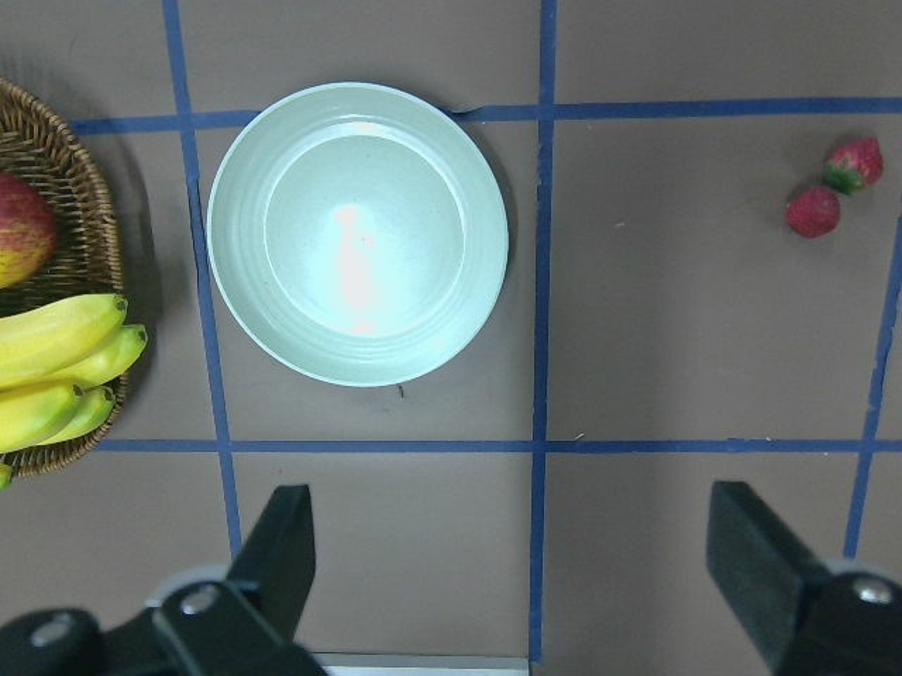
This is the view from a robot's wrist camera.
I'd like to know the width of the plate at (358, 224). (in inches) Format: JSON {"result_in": 7.7}
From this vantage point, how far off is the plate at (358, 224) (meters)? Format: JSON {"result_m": 0.443}
